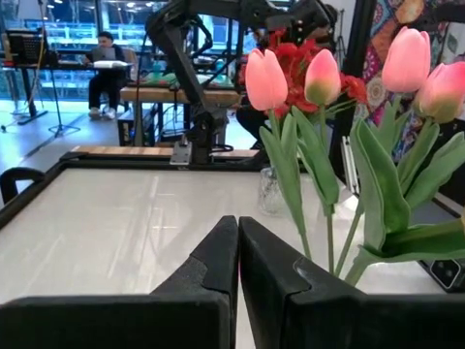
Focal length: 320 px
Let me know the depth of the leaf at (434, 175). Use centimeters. about 25.2 cm
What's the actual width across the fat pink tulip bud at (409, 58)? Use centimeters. about 3.1 cm
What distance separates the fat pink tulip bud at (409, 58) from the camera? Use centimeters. about 23.6 cm
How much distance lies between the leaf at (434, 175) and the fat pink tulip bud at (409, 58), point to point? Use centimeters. about 9.5 cm
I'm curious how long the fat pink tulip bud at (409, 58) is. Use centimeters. about 4.7 cm
